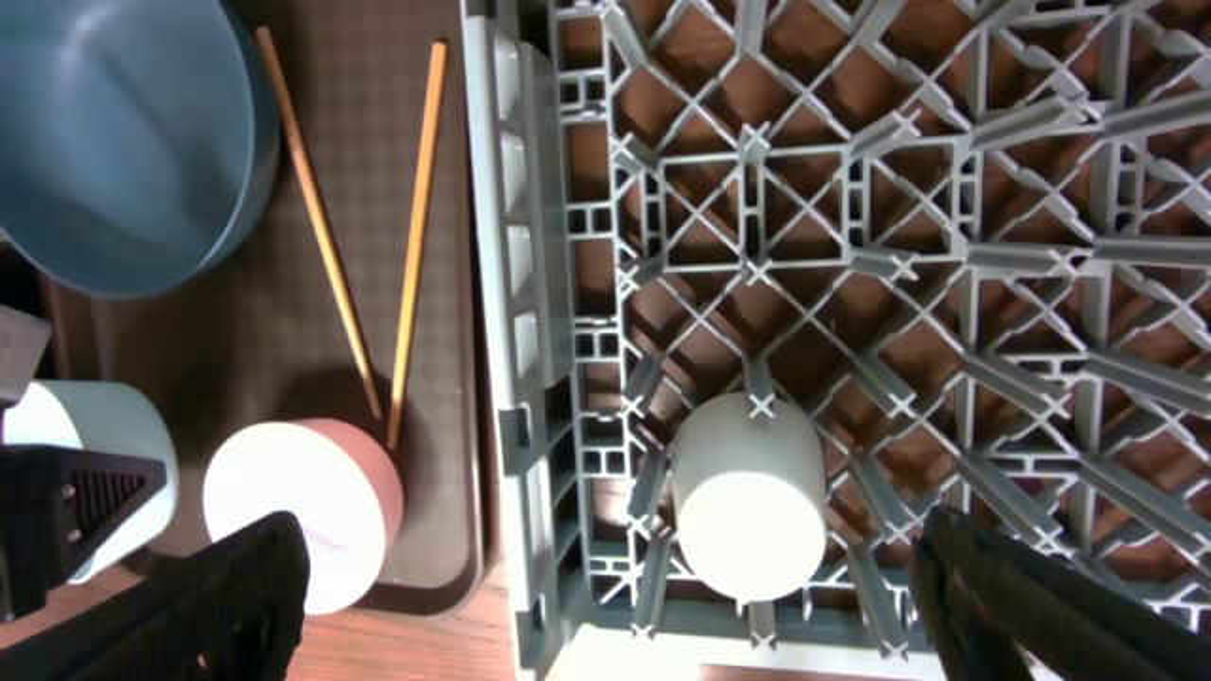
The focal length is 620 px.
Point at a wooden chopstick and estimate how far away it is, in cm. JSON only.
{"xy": [337, 282], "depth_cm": 37.4}
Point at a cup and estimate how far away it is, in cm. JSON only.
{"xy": [746, 460], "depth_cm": 24.8}
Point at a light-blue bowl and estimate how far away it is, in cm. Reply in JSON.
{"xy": [140, 129], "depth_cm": 38.7}
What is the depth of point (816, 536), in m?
0.241
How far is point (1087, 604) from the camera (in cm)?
6.4
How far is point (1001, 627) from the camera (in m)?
0.076
